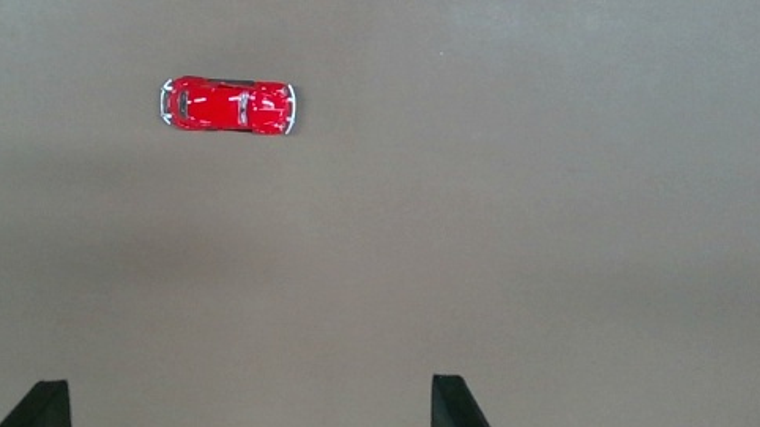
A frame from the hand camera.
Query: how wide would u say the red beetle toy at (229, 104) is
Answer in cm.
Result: ~4.2 centimetres
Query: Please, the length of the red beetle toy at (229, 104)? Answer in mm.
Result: ~118 millimetres
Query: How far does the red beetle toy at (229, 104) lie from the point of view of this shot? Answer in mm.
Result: ~517 millimetres
